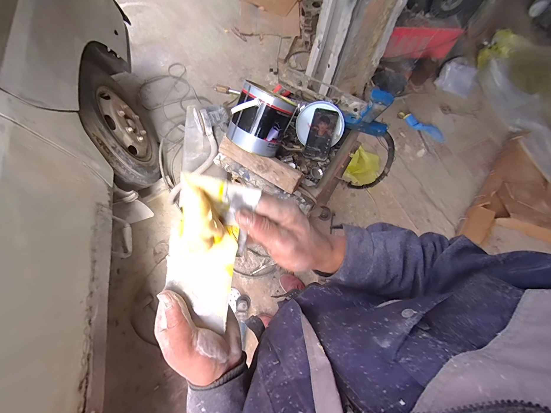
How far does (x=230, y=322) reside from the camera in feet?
1.04

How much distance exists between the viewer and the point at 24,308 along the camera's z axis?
620mm

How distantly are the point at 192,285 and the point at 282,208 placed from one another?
142 millimetres

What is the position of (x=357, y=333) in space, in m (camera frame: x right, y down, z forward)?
(0.092, 0.143, 0.265)

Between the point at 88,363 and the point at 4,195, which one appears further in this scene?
the point at 88,363

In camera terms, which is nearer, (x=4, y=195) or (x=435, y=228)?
(x=4, y=195)

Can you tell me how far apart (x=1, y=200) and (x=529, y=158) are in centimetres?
278.9

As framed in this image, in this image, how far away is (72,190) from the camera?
2.797 feet

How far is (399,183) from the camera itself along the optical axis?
1701 millimetres

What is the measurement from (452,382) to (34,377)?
911 millimetres

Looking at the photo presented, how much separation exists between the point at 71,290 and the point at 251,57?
2.14 meters

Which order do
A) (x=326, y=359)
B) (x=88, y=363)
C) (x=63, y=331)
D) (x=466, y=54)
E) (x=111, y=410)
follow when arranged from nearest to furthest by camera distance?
(x=326, y=359)
(x=63, y=331)
(x=88, y=363)
(x=111, y=410)
(x=466, y=54)

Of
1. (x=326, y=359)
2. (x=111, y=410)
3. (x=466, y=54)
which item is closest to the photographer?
(x=326, y=359)

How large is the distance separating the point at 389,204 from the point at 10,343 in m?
1.86

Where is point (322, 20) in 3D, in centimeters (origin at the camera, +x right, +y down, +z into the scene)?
(29.3, -115.9, 146.5)

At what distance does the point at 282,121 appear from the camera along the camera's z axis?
62.7cm

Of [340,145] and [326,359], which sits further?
[340,145]

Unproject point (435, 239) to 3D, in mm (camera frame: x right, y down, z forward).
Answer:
(249, 51, 366)

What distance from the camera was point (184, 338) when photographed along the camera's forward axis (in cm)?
25.7

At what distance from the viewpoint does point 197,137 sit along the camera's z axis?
133.1cm

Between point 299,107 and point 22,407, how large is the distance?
42.51 inches

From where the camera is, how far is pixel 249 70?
80.47 inches

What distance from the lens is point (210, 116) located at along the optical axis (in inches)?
51.15
